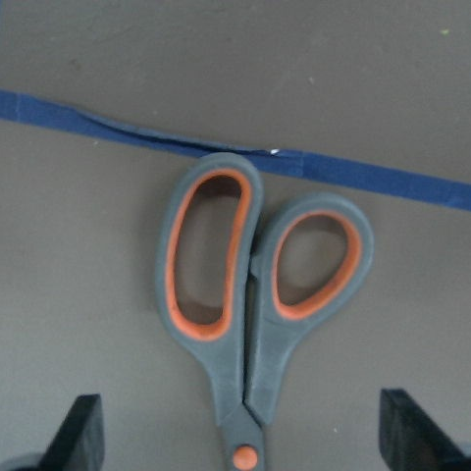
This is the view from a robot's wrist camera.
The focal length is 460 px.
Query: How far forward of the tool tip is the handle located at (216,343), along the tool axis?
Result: The handle located at (216,343): 1.8 centimetres.
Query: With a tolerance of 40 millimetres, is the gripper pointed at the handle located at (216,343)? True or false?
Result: true
